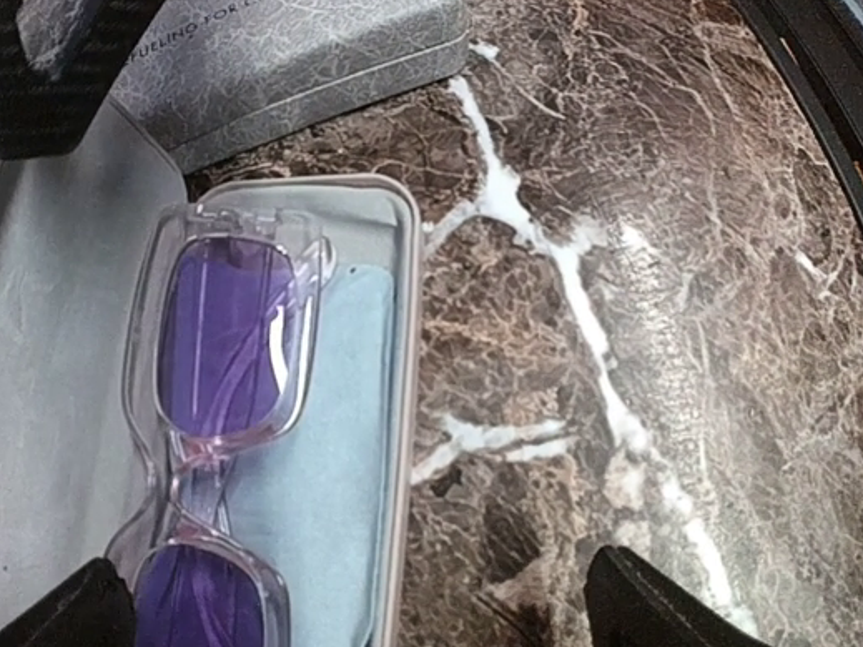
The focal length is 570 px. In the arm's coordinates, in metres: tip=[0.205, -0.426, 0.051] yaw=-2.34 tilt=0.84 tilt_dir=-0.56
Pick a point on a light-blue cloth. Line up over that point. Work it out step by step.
Light-blue cloth: at (308, 494)
Going straight down, the gripper lands at: (388, 577)
Error right in the image ~ -0.021 m
Error up in the image ~ 0.020 m
Image right, in the arm's axes = (cos(yaw), sin(yaw)) = (cos(-2.34), sin(-2.34)) = (-0.696, -0.718)
Image up, in the arm's axes = (-sin(yaw), cos(yaw)) = (0.718, -0.696)
Move = error right * image right + error up * image up = -0.021 * (-0.696, -0.718) + 0.020 * (0.718, -0.696) = (0.029, 0.001) m
Target = tip + move = (0.205, -0.426) + (0.029, 0.001) = (0.234, -0.425) m
Length of the move = sqrt(0.029**2 + 0.001**2) = 0.029 m
Already lined up (within 0.02 m)? 0.029 >= 0.02, so no
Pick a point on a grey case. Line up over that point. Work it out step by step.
Grey case: at (335, 17)
Going straight down, the gripper lands at: (388, 577)
Error right in the image ~ -0.005 m
Error up in the image ~ 0.144 m
Image right, in the arm's axes = (cos(yaw), sin(yaw)) = (cos(-2.34), sin(-2.34)) = (-0.696, -0.718)
Image up, in the arm's axes = (-sin(yaw), cos(yaw)) = (0.718, -0.696)
Move = error right * image right + error up * image up = -0.005 * (-0.696, -0.718) + 0.144 * (0.718, -0.696) = (0.107, -0.097) m
Target = tip + move = (0.205, -0.426) + (0.107, -0.097) = (0.312, -0.523) m
Length of the move = sqrt(0.107**2 + (-0.097)**2) = 0.144 m
Already lined up (within 0.02 m)? 0.144 >= 0.02, so no
